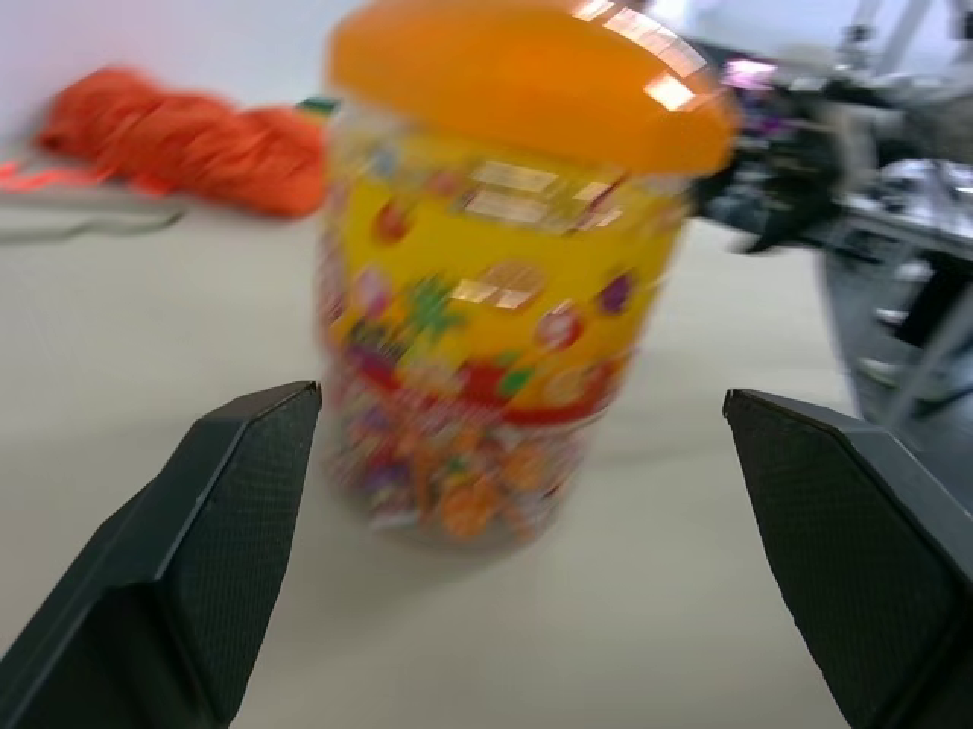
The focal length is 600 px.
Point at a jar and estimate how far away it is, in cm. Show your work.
Location: (502, 368)
Opposite edges: (320, 259), (660, 280)
Size in pixels = √((660 − 320)² + (280 − 259)²) = 341 px
True size ≈ 12.6 cm
Distance = focal length × true size / size in pixels = 600 × 12.6 / 341 = 22.2 cm
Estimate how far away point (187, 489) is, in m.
0.06
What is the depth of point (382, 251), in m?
0.20
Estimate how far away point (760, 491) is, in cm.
9.0
